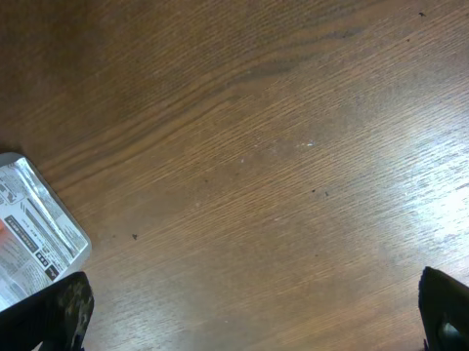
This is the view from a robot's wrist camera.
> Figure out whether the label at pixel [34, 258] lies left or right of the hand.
Confirmed: left.
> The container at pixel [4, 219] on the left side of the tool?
Yep
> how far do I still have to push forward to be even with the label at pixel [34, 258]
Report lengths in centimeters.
About 10.5 cm, forward only.
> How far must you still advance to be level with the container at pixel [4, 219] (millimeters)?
111 mm ahead.
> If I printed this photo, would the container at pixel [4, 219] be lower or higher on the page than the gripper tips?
The container at pixel [4, 219] is higher in the photo.
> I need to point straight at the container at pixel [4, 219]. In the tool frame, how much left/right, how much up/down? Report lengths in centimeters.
Move 16.6 cm to the left and 4.8 cm down.
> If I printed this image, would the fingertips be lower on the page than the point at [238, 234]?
Yep.
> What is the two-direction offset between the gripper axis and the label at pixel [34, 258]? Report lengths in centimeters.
In the end effector's frame, pointing the fingers straight at the label at pixel [34, 258] calls for a shift of 14.9 cm to the left and 7.6 cm down.
